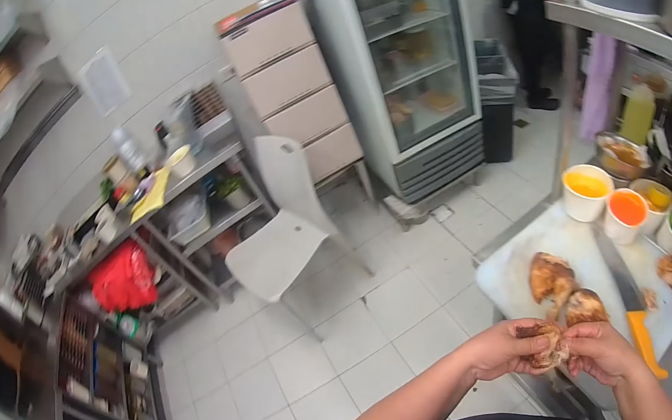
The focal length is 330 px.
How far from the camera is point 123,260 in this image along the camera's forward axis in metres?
1.442

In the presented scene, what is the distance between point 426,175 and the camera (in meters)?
1.658

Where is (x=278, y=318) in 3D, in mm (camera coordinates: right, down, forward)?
(-335, 590, 1727)

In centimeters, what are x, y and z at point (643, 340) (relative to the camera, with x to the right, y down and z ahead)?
(48.9, 21.6, 32.0)

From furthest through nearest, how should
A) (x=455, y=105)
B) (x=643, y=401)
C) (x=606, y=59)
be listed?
(x=455, y=105), (x=606, y=59), (x=643, y=401)

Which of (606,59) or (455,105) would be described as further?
(455,105)

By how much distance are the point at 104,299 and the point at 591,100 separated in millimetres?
2253

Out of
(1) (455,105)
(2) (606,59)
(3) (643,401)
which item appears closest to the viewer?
(3) (643,401)

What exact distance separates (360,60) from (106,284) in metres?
1.685

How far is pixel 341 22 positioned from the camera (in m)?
1.064

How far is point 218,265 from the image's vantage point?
6.586 feet

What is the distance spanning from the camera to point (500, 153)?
172.6cm

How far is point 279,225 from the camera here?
1557 millimetres

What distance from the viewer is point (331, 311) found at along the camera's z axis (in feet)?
5.337

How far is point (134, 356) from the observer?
1575 mm

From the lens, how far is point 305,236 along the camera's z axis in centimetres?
142.7

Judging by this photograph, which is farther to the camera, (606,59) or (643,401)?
(606,59)

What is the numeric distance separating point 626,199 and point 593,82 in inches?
11.99

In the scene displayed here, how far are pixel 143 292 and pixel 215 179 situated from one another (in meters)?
0.720

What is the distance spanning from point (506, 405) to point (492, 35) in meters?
2.398

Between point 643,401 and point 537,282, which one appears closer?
point 643,401

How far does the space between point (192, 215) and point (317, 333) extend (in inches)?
35.15

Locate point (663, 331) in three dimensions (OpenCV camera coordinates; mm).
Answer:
(542, 210, 312)
